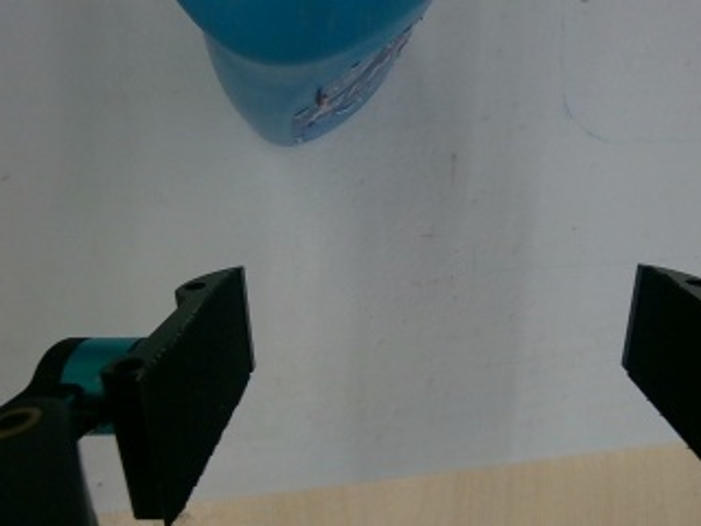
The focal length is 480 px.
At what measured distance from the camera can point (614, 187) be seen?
26.6cm

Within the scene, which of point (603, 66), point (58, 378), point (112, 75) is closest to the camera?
point (58, 378)

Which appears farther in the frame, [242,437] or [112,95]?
[242,437]

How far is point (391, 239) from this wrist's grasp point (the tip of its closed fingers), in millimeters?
146

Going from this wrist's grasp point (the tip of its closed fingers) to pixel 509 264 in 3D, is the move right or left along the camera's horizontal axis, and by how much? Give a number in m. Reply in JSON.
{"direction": "right", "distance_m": 0.073}

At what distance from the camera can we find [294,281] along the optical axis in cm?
25.3

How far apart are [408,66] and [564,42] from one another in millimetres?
89

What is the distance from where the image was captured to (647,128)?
0.26 meters

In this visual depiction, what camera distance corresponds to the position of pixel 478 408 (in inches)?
10.83

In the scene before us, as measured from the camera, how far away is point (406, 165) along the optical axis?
0.824ft

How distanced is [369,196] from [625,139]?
154 millimetres

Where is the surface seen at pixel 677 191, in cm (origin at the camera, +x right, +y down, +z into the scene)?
(19.7, -4.3, 27.1)

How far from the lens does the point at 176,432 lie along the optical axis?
73 mm

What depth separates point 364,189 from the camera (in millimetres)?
251

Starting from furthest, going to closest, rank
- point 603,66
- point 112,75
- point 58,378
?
point 603,66, point 112,75, point 58,378

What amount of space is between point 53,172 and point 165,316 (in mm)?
85

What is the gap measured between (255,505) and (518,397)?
16.2 centimetres

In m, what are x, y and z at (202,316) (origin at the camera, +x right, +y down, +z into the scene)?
(-0.025, 0.009, 0.084)

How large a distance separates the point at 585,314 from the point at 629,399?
0.218 feet

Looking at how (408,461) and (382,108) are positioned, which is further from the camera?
(408,461)

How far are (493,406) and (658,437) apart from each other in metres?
0.12

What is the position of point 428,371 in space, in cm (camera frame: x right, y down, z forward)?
(4.5, 6.2, 26.8)

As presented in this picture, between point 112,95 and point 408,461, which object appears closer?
point 112,95

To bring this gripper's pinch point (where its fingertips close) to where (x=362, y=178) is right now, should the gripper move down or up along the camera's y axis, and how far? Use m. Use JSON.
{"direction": "up", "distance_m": 0.051}

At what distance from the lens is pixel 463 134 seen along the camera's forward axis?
0.25 m

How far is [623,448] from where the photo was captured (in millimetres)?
290

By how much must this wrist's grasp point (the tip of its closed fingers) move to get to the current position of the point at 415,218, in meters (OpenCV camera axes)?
(0.018, -0.031, 0.144)
